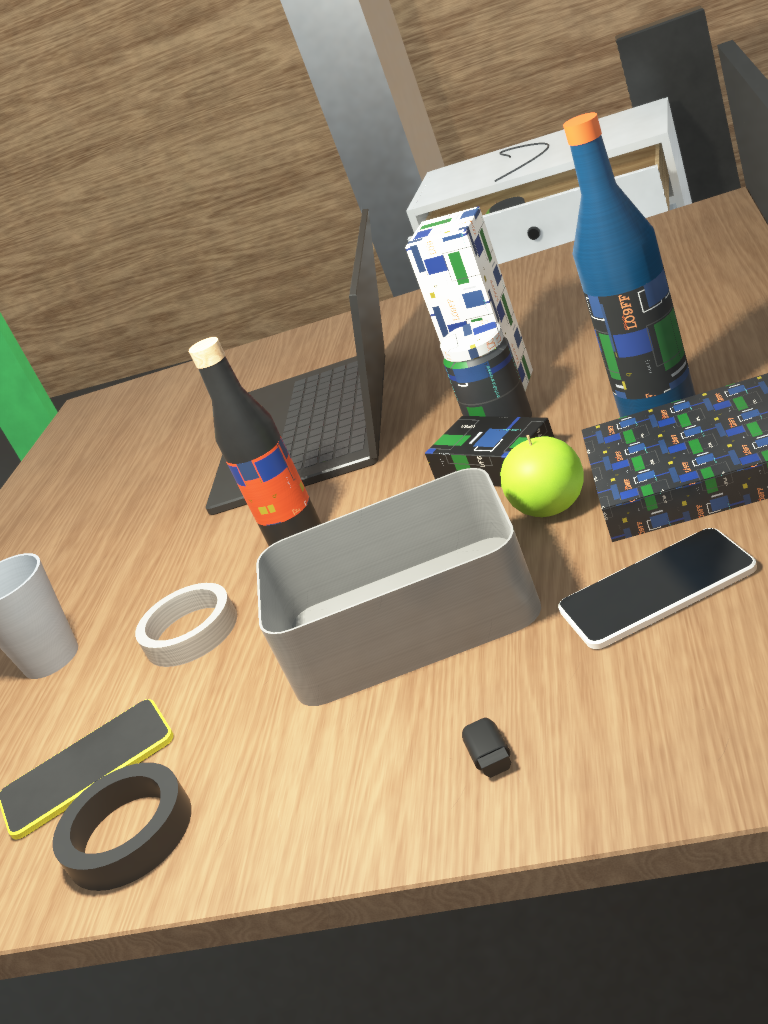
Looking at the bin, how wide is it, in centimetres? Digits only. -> 21.5
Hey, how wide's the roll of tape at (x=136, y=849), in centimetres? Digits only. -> 10.2
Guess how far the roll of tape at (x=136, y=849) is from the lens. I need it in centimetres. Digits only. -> 81.2
